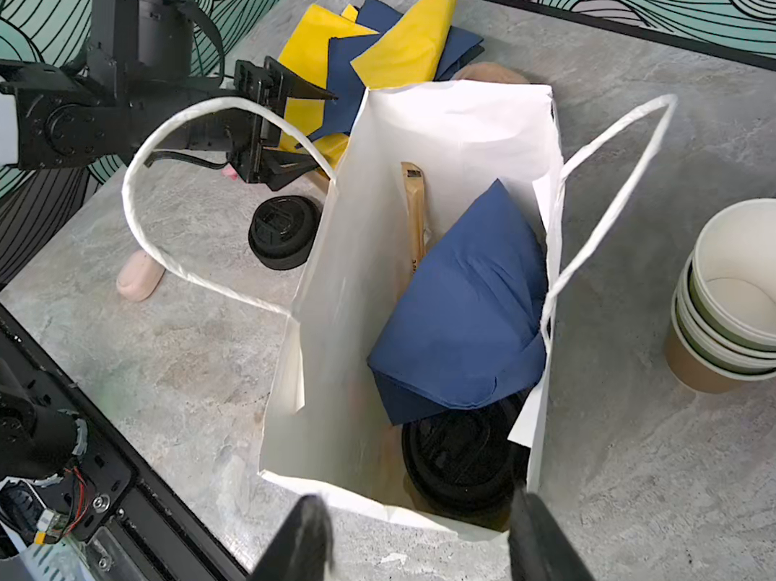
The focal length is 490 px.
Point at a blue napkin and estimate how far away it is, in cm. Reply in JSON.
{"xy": [459, 353], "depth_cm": 27.1}
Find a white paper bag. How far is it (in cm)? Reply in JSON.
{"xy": [478, 131], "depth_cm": 30.7}
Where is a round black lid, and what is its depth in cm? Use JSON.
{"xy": [286, 218], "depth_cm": 57.4}
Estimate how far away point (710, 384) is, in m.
0.380
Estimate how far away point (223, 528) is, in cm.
45.2
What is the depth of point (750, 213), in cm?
31.4
